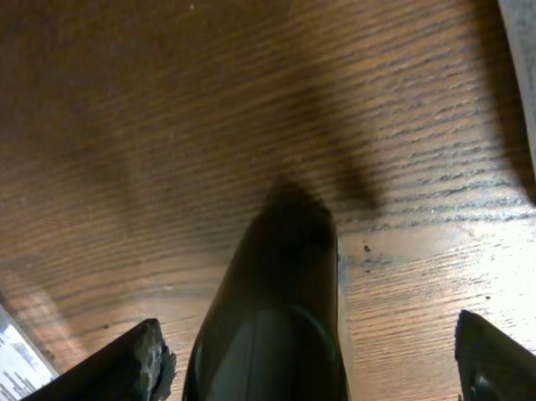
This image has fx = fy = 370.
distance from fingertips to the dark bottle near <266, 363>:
3 centimeters
